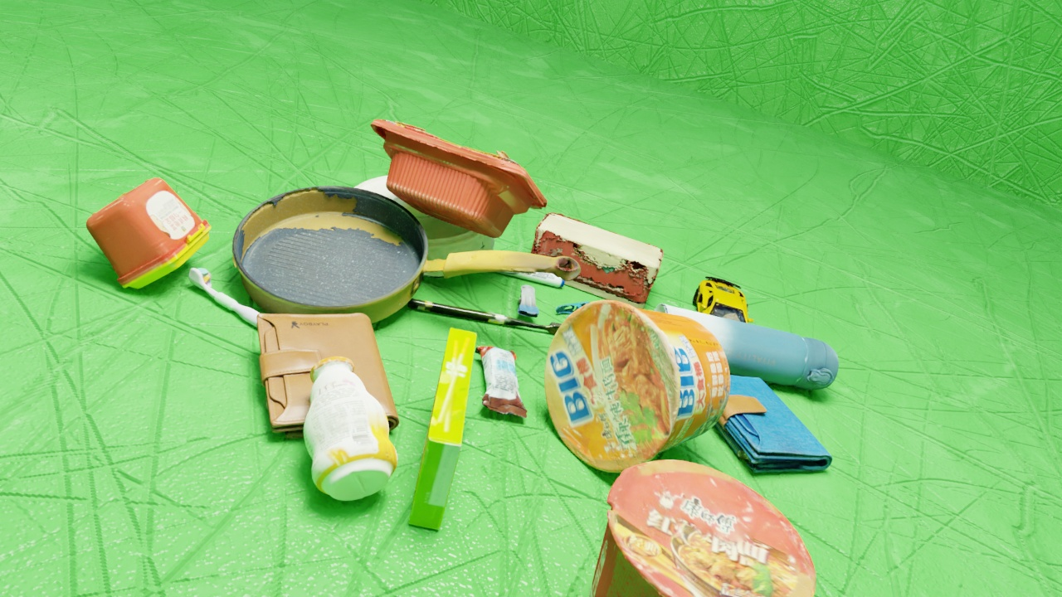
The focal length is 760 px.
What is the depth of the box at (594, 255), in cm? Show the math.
Edges: (534, 239), (655, 280)
Actual size across the view: about 16.8 cm
Size in pixels = sqrt((655 - 534)^2 + (280 - 239)^2) = 128 px
Depth = focal length * actual size / size in pixels = 760 * 16.8 / 128 = 99.8 cm
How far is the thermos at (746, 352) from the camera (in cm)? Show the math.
Edges: (654, 309), (836, 353)
Actual size across the view: about 21.8 cm
Size in pixels = sqrt((836 - 654)^2 + (353 - 309)^2) = 187 px
Depth = focal length * actual size / size in pixels = 760 * 21.8 / 187 = 88.6 cm
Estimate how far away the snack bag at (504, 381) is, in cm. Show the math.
Edges: (496, 347), (504, 414)
Actual size across the view: about 6.6 cm
Size in pixels = sqrt((504 - 496)^2 + (414 - 347)^2) = 67 px
Depth = focal length * actual size / size in pixels = 760 * 6.6 / 67 = 74.9 cm
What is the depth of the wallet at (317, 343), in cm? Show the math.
Edges: (260, 374), (386, 374)
Actual size across the view: about 11.0 cm
Size in pixels = 386 - 260 = 126 px
Depth = focal length * actual size / size in pixels = 760 * 11.0 / 126 = 66.3 cm
